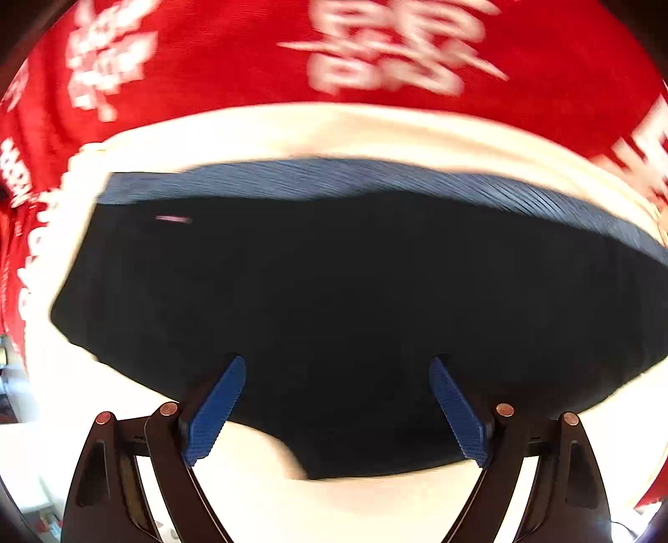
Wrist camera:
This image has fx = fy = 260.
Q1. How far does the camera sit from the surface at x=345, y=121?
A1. The depth is 20.9 cm.

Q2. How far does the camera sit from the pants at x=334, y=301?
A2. The depth is 16.3 cm.

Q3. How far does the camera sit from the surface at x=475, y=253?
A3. The depth is 15.4 cm.

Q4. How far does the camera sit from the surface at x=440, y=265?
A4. The depth is 15.5 cm.

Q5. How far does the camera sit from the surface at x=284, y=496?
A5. The depth is 14.9 cm.

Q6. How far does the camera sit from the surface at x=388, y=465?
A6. The depth is 13.8 cm.

